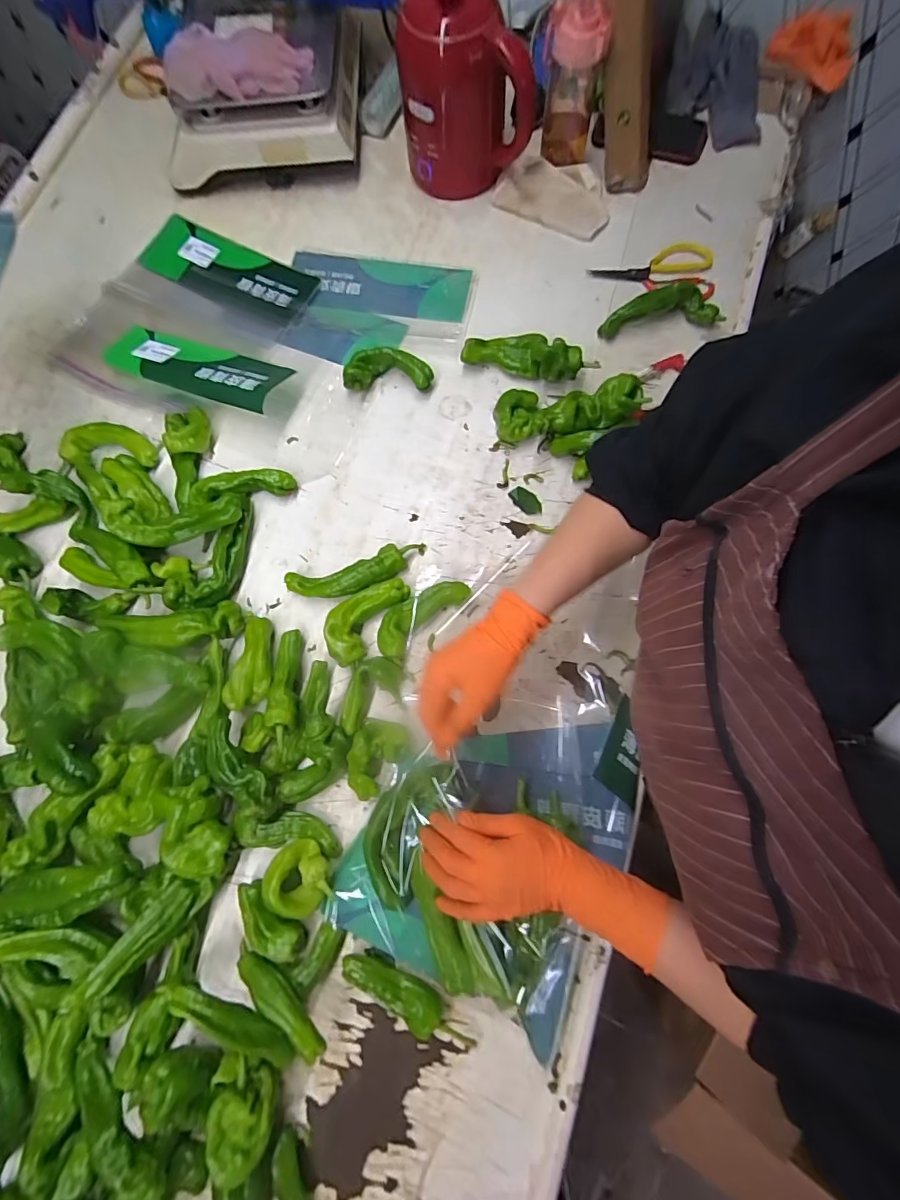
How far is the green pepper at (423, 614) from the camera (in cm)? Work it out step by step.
Endpoints: (382, 655), (461, 581)
Actual span ≈ 13.3 cm
Span in pixels = √((461 − 382)² + (655 − 581)²) = 108 px
Focal length ≈ 460 px
Depth = focal length × actual span ÷ span in pixels = 460 × 13.3 ÷ 108 = 56.6 cm
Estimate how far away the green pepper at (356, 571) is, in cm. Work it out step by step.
Endpoints: (286, 589), (424, 549)
Actual span ≈ 18.4 cm
Span in pixels = √((424 − 286)² + (589 − 549)²) = 144 px
Depth = focal length × actual span ÷ span in pixels = 460 × 18.4 ÷ 144 = 58.8 cm
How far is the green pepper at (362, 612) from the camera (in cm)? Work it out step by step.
Endpoints: (401, 578), (337, 663)
Actual span ≈ 13.3 cm
Span in pixels = √((401 − 337)² + (663 − 578)²) = 106 px
Depth = focal length × actual span ÷ span in pixels = 460 × 13.3 ÷ 106 = 57.7 cm
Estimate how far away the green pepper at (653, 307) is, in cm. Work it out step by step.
Endpoints: (597, 331), (723, 316)
Actual span ≈ 18.3 cm
Span in pixels = √((723 − 597)² + (331 − 316)²) = 127 px
Depth = focal length × actual span ÷ span in pixels = 460 × 18.3 ÷ 127 = 66.3 cm
